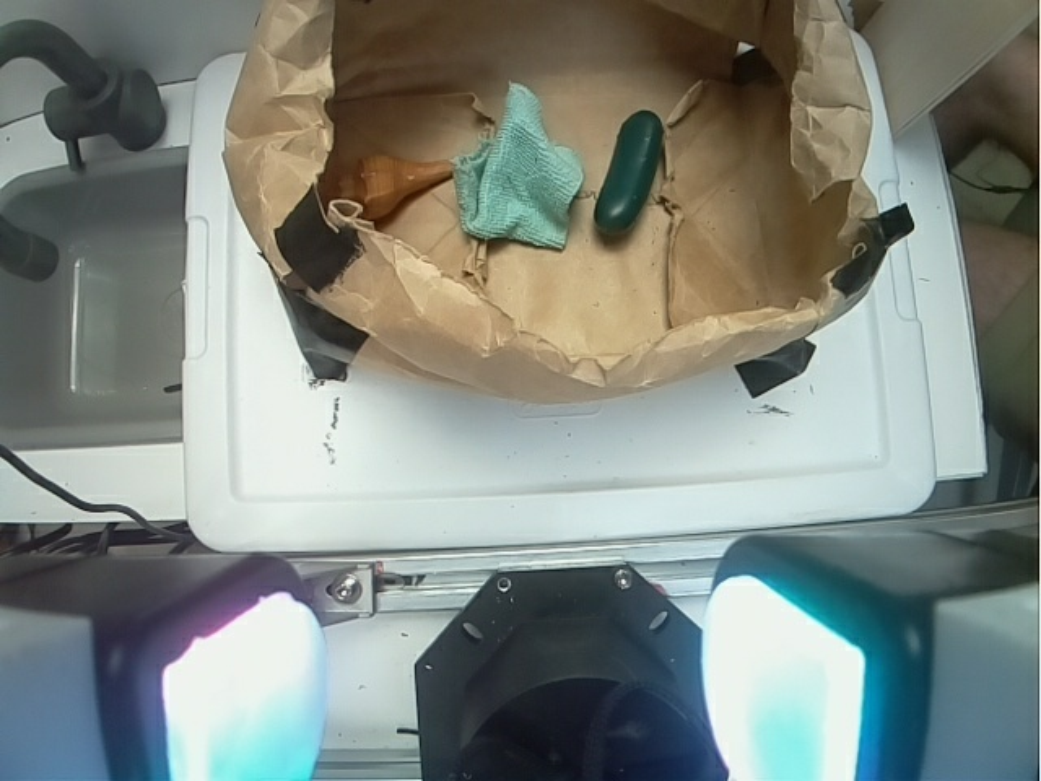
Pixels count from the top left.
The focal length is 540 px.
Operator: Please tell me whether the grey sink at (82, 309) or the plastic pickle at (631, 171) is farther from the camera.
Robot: grey sink
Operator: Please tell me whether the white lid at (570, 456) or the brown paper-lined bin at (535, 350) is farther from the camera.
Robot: white lid
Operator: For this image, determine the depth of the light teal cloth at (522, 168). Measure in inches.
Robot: 10.8
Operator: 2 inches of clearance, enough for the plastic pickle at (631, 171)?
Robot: Yes.
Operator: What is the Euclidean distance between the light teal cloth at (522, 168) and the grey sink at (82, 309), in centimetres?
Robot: 31.3
